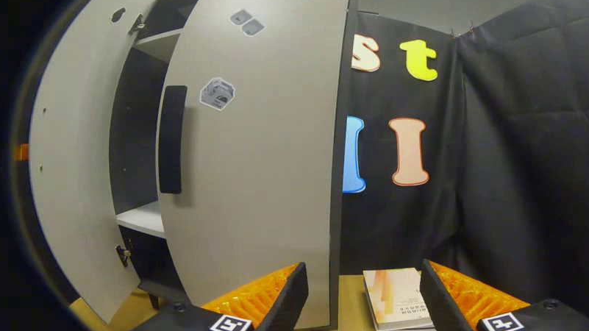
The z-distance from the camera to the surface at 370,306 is 470 mm.
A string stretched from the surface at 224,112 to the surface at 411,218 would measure 847 mm.
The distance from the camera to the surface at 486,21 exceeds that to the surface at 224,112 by 300 mm.
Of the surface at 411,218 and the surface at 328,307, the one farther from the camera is the surface at 411,218.
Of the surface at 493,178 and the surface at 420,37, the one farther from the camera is the surface at 420,37.
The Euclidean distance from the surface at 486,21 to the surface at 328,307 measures 1392 mm.
